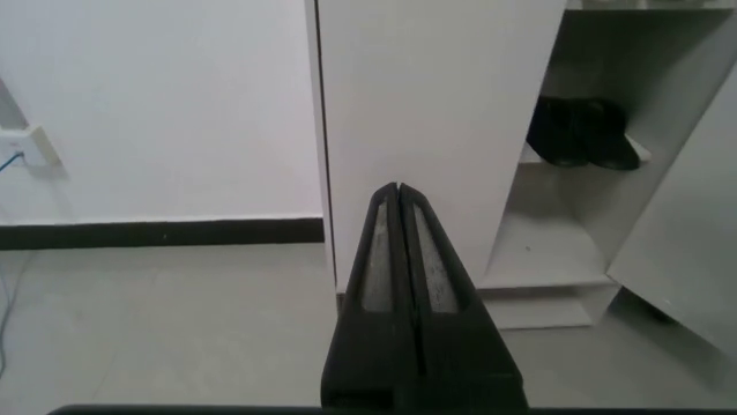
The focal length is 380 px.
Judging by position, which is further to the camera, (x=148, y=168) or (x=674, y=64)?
(x=148, y=168)

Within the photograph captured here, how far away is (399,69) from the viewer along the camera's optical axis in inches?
15.21

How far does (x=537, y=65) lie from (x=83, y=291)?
92.8cm

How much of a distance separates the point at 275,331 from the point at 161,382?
0.677ft

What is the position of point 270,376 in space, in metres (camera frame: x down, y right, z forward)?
(0.294, -0.170, 0.655)

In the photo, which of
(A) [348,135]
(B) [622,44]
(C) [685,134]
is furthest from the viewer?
(B) [622,44]

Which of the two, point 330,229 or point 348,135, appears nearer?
point 348,135

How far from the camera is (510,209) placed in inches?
30.81

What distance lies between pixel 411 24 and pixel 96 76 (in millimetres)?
580

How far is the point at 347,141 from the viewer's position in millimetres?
432

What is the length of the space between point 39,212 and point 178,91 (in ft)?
1.486

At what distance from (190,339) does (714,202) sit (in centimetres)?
85.0

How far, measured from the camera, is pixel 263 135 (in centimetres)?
72.8

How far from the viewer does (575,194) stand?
76.7 cm

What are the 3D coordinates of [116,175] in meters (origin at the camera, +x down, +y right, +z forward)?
(-0.065, -0.511, 0.762)

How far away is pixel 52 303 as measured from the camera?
0.767 metres

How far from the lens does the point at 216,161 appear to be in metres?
0.756

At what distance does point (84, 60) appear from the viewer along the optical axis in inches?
24.58

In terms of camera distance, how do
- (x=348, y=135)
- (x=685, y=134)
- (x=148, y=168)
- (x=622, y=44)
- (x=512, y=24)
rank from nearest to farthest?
1. (x=512, y=24)
2. (x=348, y=135)
3. (x=685, y=134)
4. (x=622, y=44)
5. (x=148, y=168)

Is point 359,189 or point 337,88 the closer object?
point 337,88

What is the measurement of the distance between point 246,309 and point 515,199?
1.969 feet

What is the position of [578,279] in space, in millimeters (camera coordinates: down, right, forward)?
(122, 358, 644)

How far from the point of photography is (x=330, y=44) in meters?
0.364
